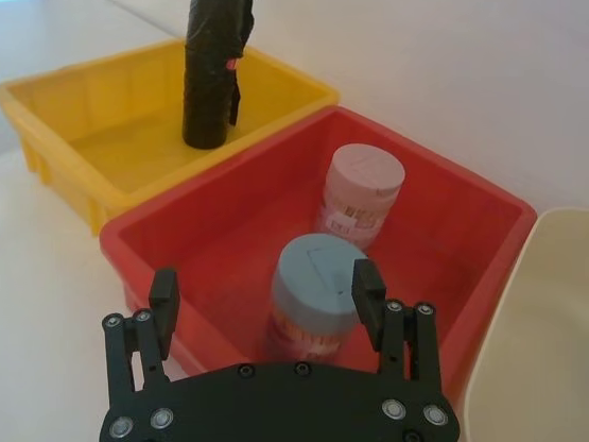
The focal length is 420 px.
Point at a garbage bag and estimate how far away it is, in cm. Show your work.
Pixel: (214, 49)
Opposite edges: (184, 51), (239, 58)
Span in pixels = sqrt((239 - 184)**2 + (58 - 51)**2) = 55 px
Actual span ~ 4.7 cm
Distance from the camera = focal length * actual span / span in pixels = 420 * 4.7 / 55 = 35.9 cm
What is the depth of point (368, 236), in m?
0.294
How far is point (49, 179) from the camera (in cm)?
33.8
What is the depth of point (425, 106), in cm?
40.9
